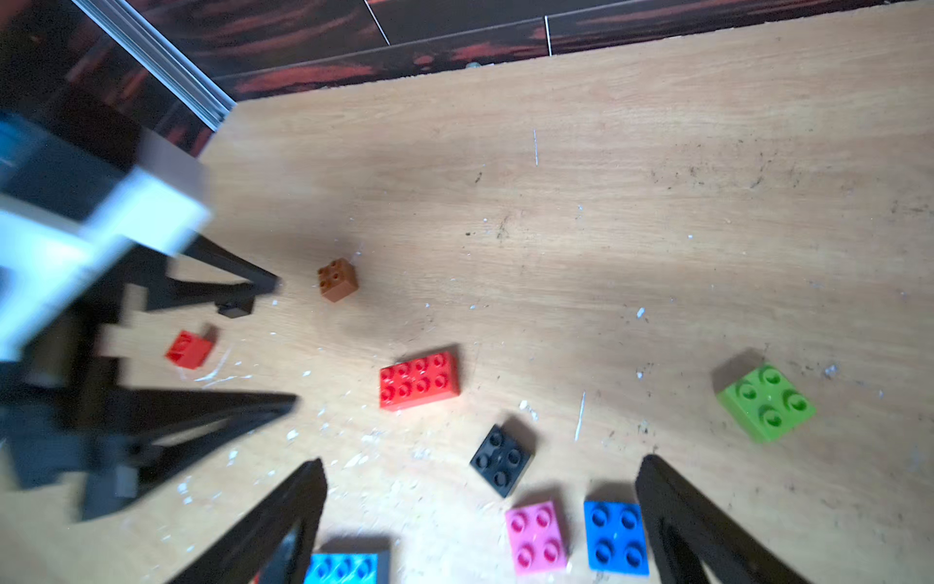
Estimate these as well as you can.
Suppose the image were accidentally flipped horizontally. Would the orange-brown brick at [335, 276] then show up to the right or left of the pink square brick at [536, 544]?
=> right
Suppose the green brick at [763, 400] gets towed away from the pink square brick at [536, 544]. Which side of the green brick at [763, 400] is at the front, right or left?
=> right
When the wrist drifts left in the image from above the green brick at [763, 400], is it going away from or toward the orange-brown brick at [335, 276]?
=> toward
